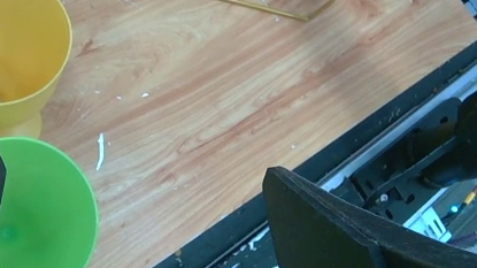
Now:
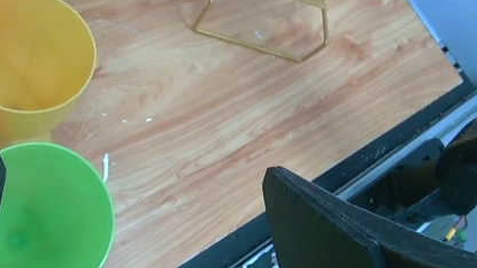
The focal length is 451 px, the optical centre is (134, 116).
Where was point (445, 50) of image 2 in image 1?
[465, 0]
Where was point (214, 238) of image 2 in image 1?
[218, 216]
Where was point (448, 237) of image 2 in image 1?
[467, 201]
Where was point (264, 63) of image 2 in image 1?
[269, 26]
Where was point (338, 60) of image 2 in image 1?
[348, 18]
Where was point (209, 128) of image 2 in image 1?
[210, 100]
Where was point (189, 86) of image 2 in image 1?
[187, 56]
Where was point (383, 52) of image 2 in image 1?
[397, 7]
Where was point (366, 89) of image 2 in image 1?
[379, 48]
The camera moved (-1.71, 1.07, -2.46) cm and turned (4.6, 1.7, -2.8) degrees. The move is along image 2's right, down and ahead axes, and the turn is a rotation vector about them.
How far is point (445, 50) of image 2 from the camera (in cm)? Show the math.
Match in image 1: (465, 0)
Lens distortion: too large to triangulate
Depth by eye ≈ 70.2 cm
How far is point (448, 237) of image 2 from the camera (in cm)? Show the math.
Match in image 1: (467, 201)
Lens distortion: too large to triangulate
Depth by eye ≈ 52.0 cm
